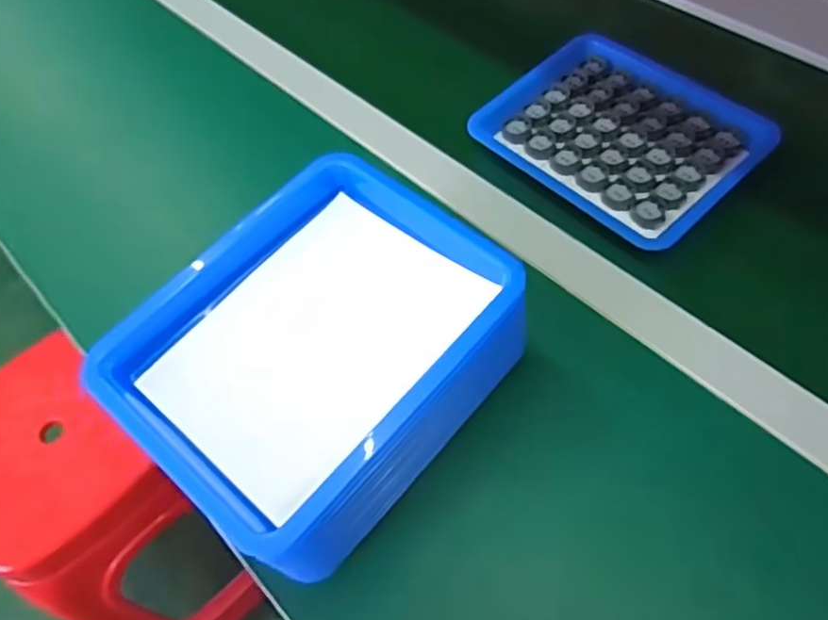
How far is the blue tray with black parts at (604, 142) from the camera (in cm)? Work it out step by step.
Opposite edges: (468, 121), (779, 142)
True size ~ 27.5 cm
Apparent size = sqrt((779 - 468)**2 + (142 - 121)**2) = 312 px
Focal length ~ 660 px
Distance = focal length * true size / apparent size = 660 * 27.5 / 312 = 58.2 cm
